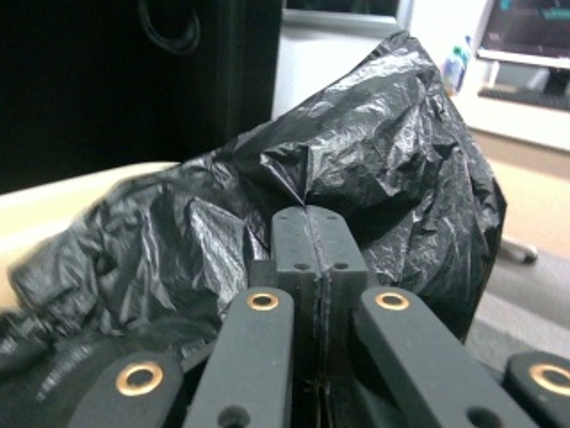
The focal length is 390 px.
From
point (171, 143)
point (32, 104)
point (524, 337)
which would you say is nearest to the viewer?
point (32, 104)

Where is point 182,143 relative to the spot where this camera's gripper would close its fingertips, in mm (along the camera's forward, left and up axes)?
(1589, 461, 318)

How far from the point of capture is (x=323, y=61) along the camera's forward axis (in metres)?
1.622

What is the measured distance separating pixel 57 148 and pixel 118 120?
240 millimetres

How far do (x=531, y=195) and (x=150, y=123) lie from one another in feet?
4.633

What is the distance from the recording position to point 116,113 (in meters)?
1.413

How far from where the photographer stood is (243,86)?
1.547 m

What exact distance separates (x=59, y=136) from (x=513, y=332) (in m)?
1.748

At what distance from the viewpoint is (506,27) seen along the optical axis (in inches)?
60.74

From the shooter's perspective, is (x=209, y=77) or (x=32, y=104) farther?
(x=209, y=77)

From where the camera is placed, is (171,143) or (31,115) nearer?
(31,115)

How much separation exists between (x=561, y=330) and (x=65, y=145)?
75.26 inches

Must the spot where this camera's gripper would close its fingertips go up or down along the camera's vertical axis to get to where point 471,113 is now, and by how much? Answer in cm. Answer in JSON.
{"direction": "up", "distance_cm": 34.9}

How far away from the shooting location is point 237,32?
1437 millimetres

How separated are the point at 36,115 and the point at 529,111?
5.403 feet

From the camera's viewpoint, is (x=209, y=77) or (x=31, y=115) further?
(x=209, y=77)

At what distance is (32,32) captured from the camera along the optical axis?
110.3 cm

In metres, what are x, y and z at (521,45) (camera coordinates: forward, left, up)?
(1.528, -0.917, 0.656)

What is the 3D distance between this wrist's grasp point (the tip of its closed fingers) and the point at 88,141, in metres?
1.473

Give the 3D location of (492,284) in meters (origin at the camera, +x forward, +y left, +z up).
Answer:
(1.680, -0.885, -0.301)

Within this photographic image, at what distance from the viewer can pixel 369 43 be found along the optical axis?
1471 mm

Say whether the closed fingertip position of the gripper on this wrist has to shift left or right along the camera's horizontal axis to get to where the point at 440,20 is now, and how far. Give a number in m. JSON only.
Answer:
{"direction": "right", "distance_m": 0.518}

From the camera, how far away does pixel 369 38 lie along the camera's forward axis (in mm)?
1463

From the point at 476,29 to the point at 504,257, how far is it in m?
1.035

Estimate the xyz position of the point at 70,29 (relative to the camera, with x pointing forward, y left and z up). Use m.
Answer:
(1.181, 0.673, 0.578)

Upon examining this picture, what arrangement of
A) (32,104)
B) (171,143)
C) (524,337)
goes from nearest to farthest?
(32,104)
(524,337)
(171,143)

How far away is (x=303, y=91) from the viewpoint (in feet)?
5.709
